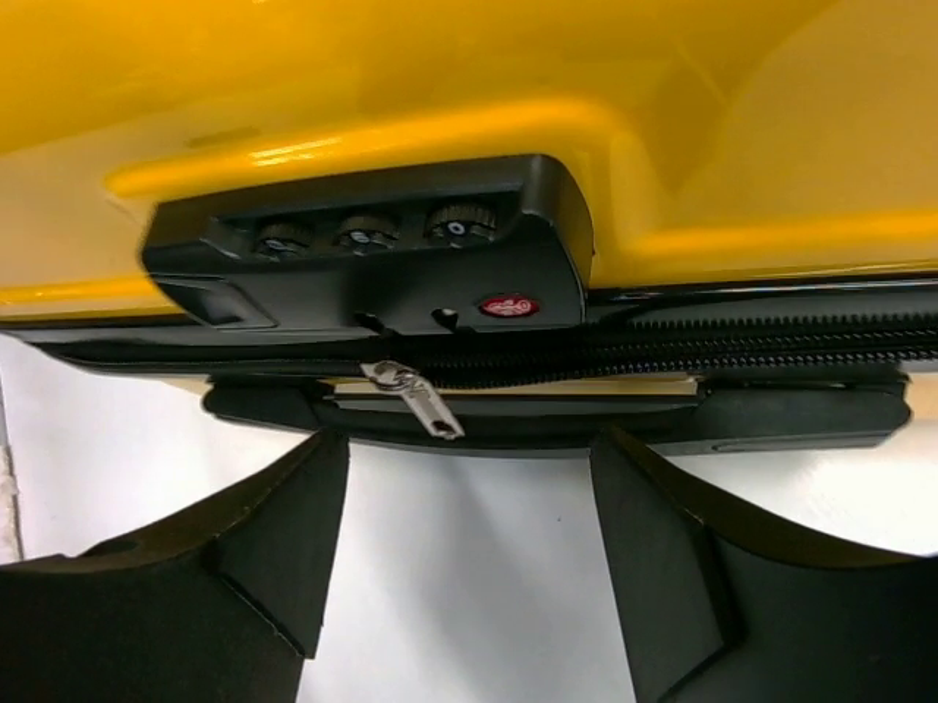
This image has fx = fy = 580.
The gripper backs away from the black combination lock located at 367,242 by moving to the right.
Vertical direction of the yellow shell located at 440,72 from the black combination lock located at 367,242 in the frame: up
